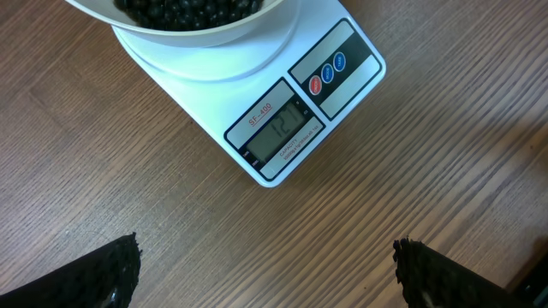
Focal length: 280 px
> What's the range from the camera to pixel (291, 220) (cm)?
around 25.1 centimetres
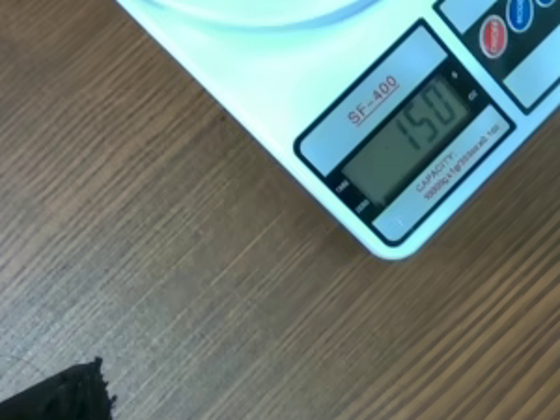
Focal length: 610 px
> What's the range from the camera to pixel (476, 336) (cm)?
around 24.3 centimetres
